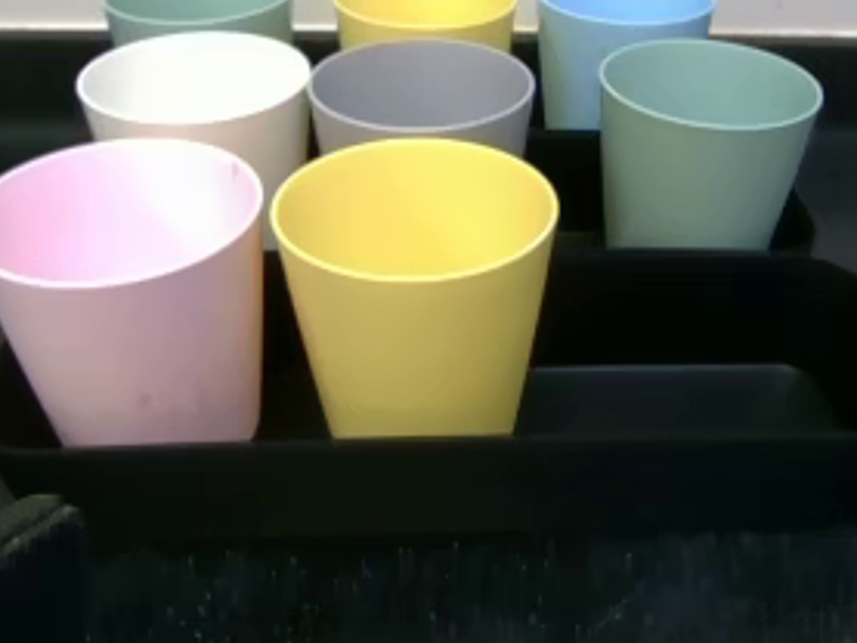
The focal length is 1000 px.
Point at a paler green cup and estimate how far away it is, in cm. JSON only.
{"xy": [731, 171], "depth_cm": 34.1}
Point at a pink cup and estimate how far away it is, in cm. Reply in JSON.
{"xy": [112, 233], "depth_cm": 30.1}
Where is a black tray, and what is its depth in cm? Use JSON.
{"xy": [725, 403], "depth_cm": 34.8}
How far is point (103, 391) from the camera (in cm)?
26.2
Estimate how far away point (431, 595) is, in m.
0.28
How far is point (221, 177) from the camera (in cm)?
29.5
